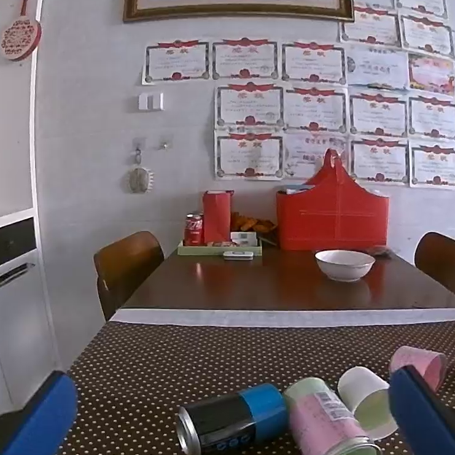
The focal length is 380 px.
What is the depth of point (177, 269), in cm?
114.9
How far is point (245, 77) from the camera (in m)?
1.412
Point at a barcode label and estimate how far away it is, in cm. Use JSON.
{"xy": [336, 409], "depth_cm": 36.8}
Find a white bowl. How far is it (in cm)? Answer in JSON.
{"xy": [357, 268], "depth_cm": 98.0}
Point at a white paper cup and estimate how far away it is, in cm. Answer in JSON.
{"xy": [363, 390], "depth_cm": 41.1}
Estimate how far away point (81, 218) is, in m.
1.593
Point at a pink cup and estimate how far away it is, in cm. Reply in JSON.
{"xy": [428, 362], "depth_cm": 45.7}
